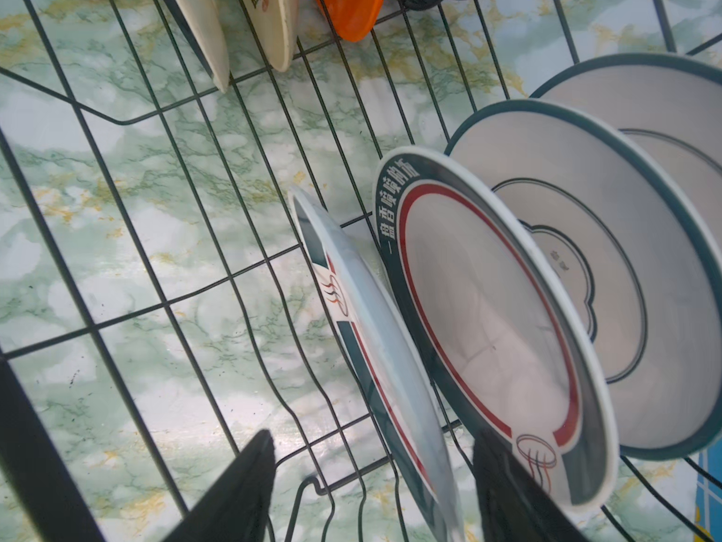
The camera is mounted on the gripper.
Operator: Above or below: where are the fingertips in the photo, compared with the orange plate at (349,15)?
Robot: Below
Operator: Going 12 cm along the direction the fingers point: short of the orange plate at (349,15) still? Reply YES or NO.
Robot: YES
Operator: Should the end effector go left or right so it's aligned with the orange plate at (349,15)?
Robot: Left
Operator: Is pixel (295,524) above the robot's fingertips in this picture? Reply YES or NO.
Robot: NO
